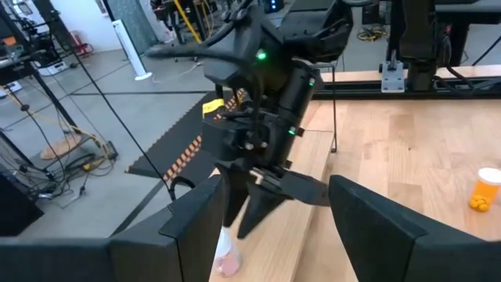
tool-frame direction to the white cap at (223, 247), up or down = down
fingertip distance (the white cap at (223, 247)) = 7.9 inches
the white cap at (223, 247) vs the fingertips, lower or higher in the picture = lower
